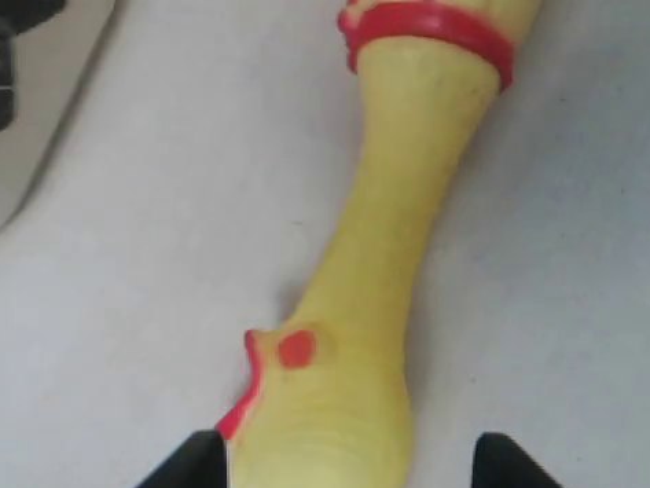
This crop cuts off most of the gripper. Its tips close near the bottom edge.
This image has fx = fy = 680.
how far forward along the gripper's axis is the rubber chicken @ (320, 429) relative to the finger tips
1.9 in
